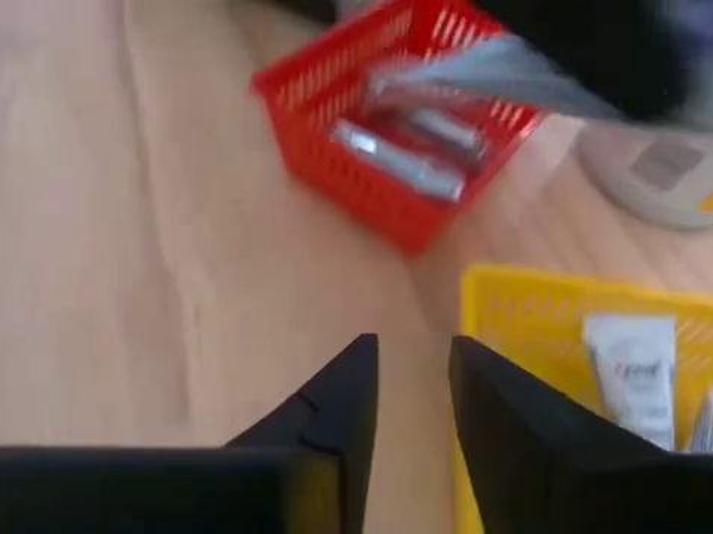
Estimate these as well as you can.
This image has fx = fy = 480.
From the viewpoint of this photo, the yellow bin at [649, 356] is 184 mm away.
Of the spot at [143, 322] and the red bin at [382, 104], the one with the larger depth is the red bin at [382, 104].
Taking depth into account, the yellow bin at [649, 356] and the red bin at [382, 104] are 192 mm apart.
